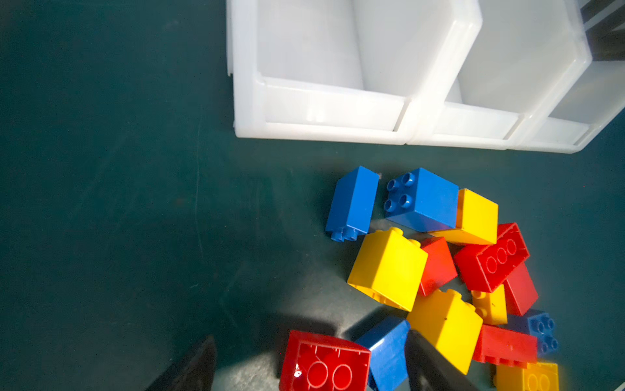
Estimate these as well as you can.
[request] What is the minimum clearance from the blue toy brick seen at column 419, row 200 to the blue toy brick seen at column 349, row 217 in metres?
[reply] 0.026 m
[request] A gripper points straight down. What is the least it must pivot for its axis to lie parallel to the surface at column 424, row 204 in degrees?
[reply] 89°
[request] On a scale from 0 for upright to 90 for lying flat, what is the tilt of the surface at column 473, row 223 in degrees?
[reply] 89°
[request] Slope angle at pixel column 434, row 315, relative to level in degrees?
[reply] 81°
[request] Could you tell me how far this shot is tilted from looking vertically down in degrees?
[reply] 23°
